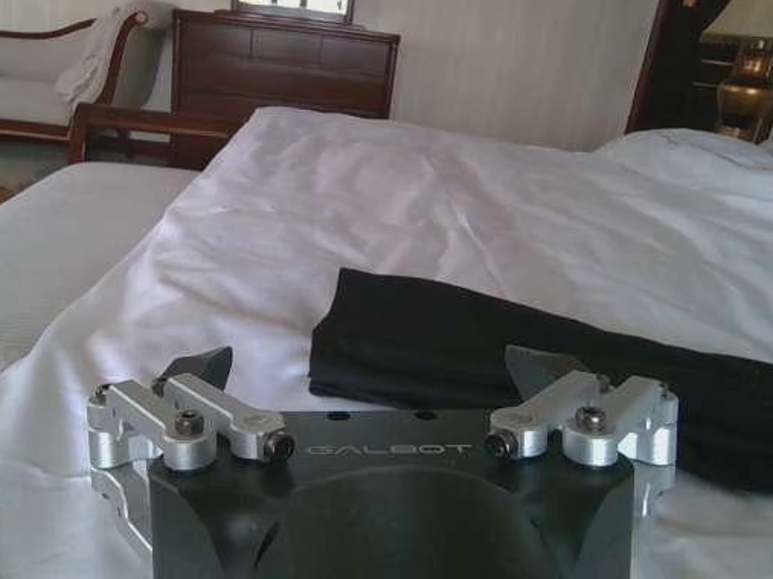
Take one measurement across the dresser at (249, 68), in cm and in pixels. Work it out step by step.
Physical span ≈ 114.6 cm
Endpoints: (172, 60), (392, 84)
Apparent span = √((392 - 172)² + (84 - 60)²) = 221 px
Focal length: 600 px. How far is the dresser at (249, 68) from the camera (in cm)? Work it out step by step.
Depth = focal length × physical span / apparent span = 600 × 114.6 / 221 = 311.1 cm
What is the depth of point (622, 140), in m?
1.767
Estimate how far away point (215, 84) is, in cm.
313.4
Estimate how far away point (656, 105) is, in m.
3.596
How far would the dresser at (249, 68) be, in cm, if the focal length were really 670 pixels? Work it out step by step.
Depth = focal length × physical span / apparent span = 670 × 114.6 / 221 = 347.4 cm
